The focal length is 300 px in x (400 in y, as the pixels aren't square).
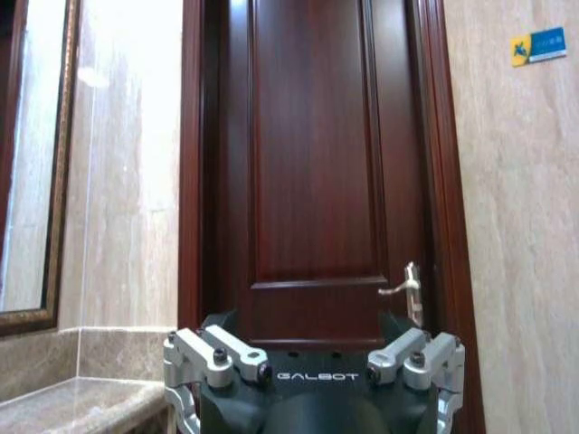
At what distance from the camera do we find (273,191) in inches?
40.56

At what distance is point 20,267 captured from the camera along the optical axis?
3.414 feet

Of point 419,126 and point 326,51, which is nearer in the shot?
point 419,126

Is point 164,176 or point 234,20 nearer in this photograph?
point 164,176

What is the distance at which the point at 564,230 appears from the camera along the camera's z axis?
720mm

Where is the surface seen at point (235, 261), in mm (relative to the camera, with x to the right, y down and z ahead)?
(-198, 107, 1018)

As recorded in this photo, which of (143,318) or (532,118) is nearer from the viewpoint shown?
(532,118)

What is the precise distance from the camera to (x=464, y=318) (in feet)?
2.421

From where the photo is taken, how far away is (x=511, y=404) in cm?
70.7

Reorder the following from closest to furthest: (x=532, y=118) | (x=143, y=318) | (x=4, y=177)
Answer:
(x=532, y=118)
(x=143, y=318)
(x=4, y=177)

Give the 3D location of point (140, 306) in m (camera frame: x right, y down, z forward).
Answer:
(-0.503, 0.212, 0.971)

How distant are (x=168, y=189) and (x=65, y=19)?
545mm

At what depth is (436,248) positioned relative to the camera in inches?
31.76

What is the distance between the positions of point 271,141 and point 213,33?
0.383 metres

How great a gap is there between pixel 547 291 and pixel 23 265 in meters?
1.605

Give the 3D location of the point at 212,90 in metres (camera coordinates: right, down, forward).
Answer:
(-0.288, -0.346, 1.050)

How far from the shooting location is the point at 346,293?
36.45 inches

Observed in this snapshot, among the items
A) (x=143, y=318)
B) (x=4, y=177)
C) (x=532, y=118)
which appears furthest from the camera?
(x=4, y=177)

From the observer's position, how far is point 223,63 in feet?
3.700

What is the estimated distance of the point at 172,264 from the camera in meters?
0.967

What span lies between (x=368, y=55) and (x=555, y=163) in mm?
574

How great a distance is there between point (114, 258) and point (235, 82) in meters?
0.631

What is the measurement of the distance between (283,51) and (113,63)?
2.067 ft
